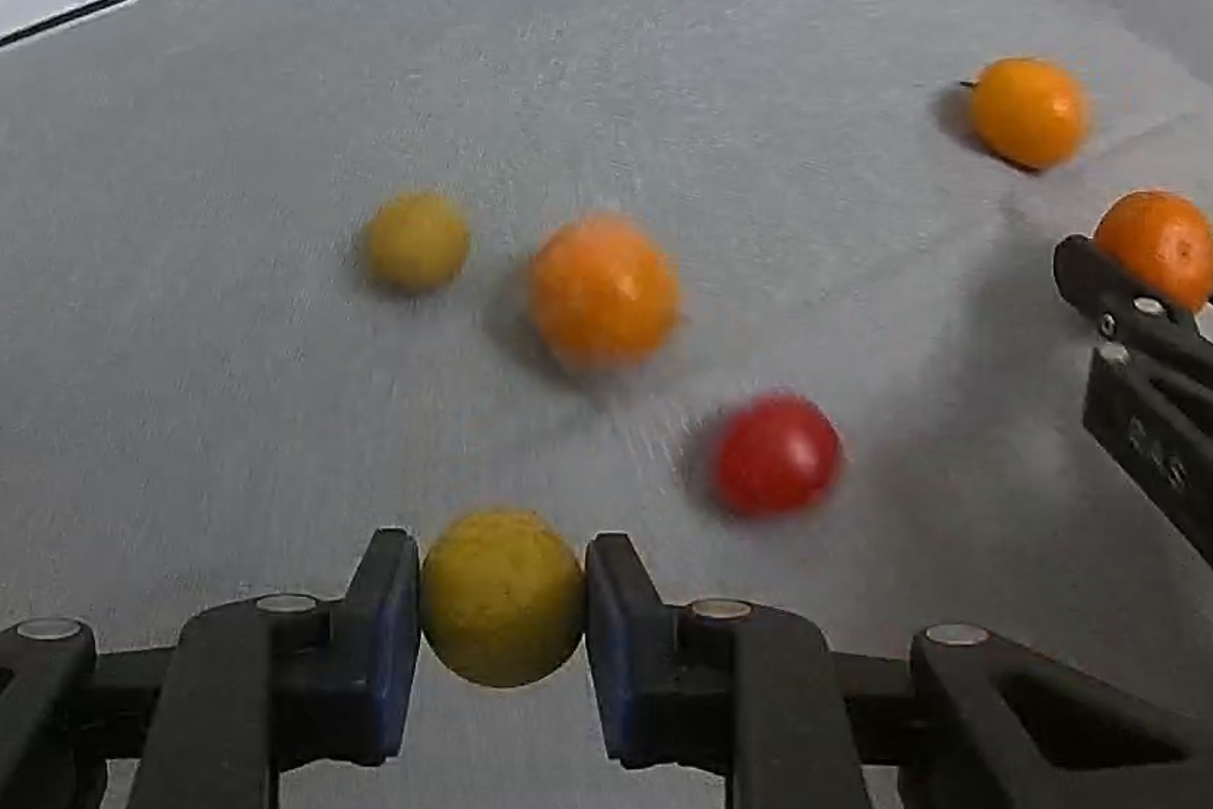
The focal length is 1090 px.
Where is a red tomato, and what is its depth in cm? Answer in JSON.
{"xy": [777, 455], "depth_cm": 24.5}
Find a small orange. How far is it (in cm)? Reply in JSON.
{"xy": [599, 284], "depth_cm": 25.7}
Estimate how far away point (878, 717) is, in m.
0.091
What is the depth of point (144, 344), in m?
0.275
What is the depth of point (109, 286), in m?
0.283
